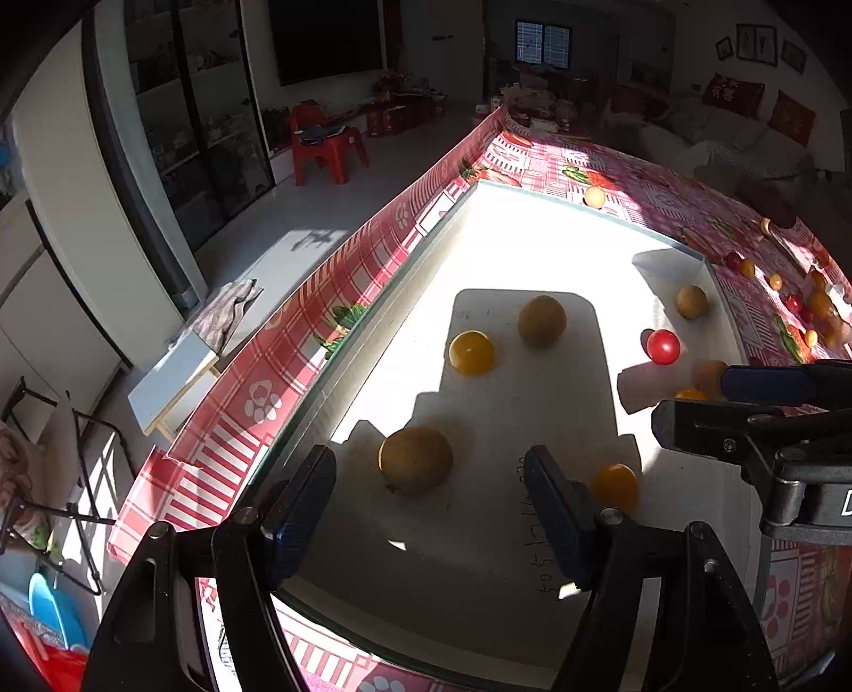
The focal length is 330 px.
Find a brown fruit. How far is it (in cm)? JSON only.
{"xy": [690, 301], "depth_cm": 17.8}
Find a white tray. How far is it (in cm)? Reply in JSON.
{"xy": [466, 601], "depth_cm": 9.7}
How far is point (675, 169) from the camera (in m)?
1.22
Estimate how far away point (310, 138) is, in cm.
151.0
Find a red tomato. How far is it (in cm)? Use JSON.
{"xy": [664, 347], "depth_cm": 15.0}
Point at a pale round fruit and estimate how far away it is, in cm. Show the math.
Position in the image: (415, 460)
Endpoints: (384, 475), (448, 443)
Size in pixels = sqrt((448 - 384)^2 + (475 - 443)^2) = 72 px
Real size: about 2.6 cm
Depth = focal length * real size / size in pixels = 330 * 2.6 / 72 = 11.9 cm
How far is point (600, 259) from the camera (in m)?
0.22
